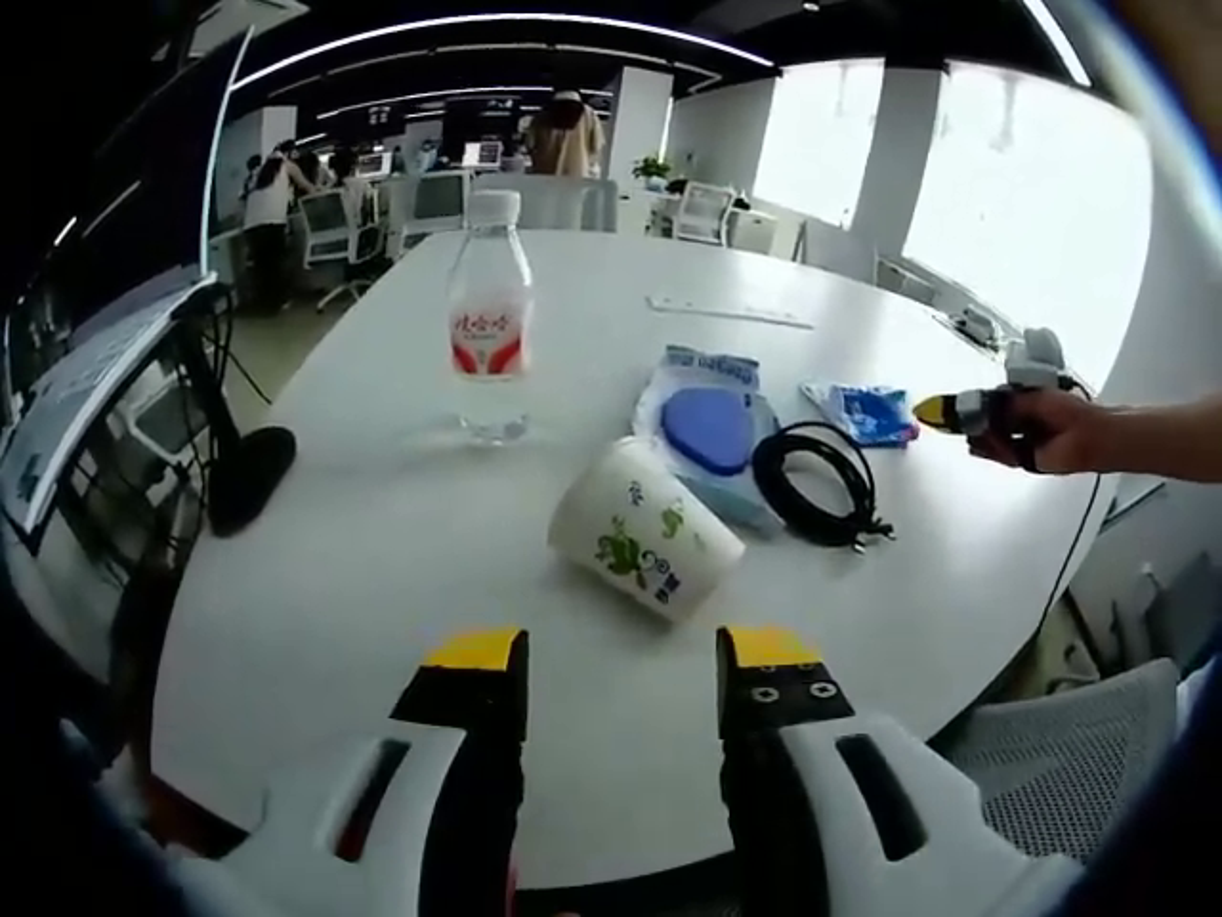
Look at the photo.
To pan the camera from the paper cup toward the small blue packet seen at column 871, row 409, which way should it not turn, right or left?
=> left
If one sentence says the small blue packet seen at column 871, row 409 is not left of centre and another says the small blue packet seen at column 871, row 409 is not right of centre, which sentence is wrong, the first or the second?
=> the second
